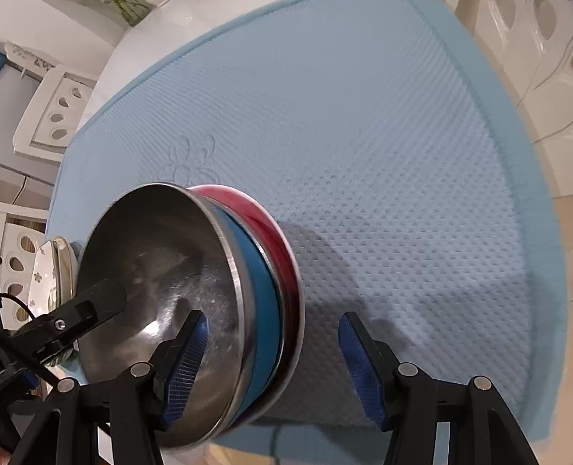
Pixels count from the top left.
[request] Hey, which is nearer the camera, pixel column 268, row 60 or pixel column 448, row 431?
[reply] Pixel column 448, row 431, it seems.
[request] whats closer to the camera pixel column 395, row 132 or pixel column 233, row 46
[reply] It looks like pixel column 395, row 132 is nearer.
[request] For this image, is the camera closer to pixel column 323, row 250 or not, when compared with pixel column 172, row 235? True or false?
[reply] false
[request] Please report the distance between the lens and pixel column 202, row 303.
[reply] It's about 150 mm away.
[request] Calculate the distance from pixel column 202, row 303 to pixel column 395, row 132.
[reply] Around 167 mm.
[request] what's the real distance pixel column 268, row 60 to pixel column 172, row 235
[reply] They're about 202 mm apart.
[request] Between pixel column 448, row 431 and pixel column 233, row 46, how far is it?
[reply] ~405 mm
